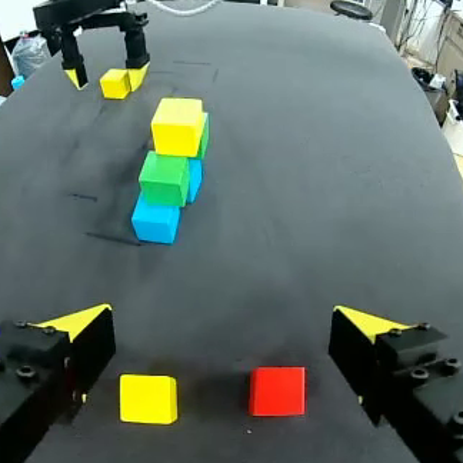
Always grabbing the rightmost remaining item in view, which of the green cube at column 165, row 173 or the red cube at column 279, row 387 gets picked second?
the green cube
If air were blown at the small yellow cube at column 116, row 83 from the outside inward toward the photo's middle, which way would the small yellow cube at column 116, row 83 be pushed, left or right?
right
Suppose a haze effect is added that grows stronger toward the bottom of the picture; which of the green cube at column 165, row 173 or the red cube at column 279, row 387 looks hazier?
the red cube
Setting something down next to the red cube at column 279, row 387 but not between the green cube at column 165, row 173 and the red cube at column 279, row 387, which side of the red cube at column 279, row 387 should it go, right or left?
right
Would the red cube at column 279, row 387 have a bigger row number than the small yellow cube at column 116, row 83 in an image array where row 0 is the top?
yes
Reading the image line by line, starting at the top like a page of text, which of the green cube at column 165, row 173 or the small yellow cube at column 116, row 83 comes earlier?
the small yellow cube
